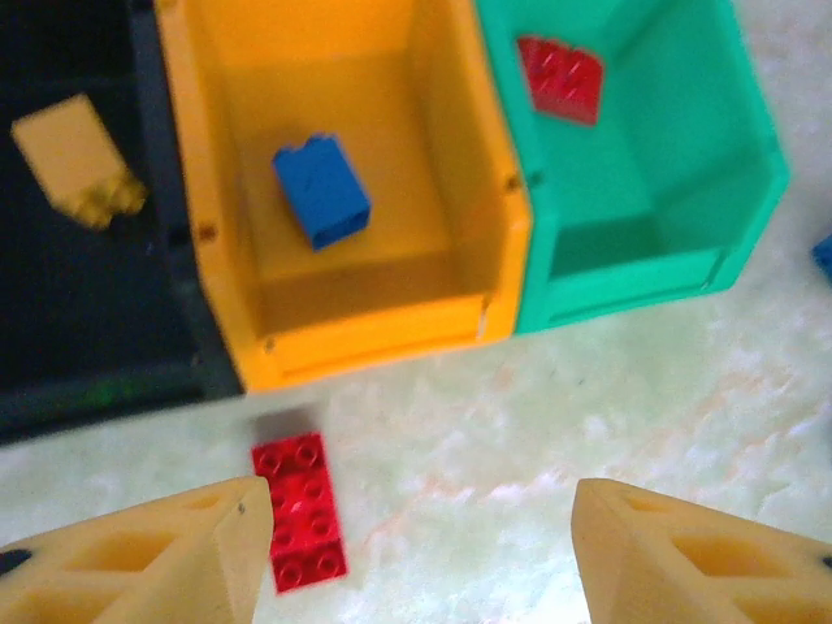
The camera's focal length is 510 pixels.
Estimate the camera's range to the blue brick at pixel (321, 191). [m] Digits only.
0.228
What move in the plane perpendicular to the gripper's axis makes the tool tip face the yellow-orange brick at pixel (77, 159) head-on? [m] Digits only. Use signs: + is right and down.
[-0.148, -0.024]
With 0.3 m more along my pointing direction, would I still be short of the green bin at pixel (650, 273)?
no
The flat red plastic brick at pixel (300, 511): offset from the fingertips, in the hand frame? [m] Digits only. Use signs: + is right and down and forward.
[-0.053, +0.111, +0.081]
L/R offset to the small red brick at pixel (562, 77) from the tips? [m] Digits only. Count right as positive.
+0.073
Please report the left/right offset of the orange bin at pixel (378, 332) from the gripper. [m] Digits only. Use signs: + is right.
-0.019
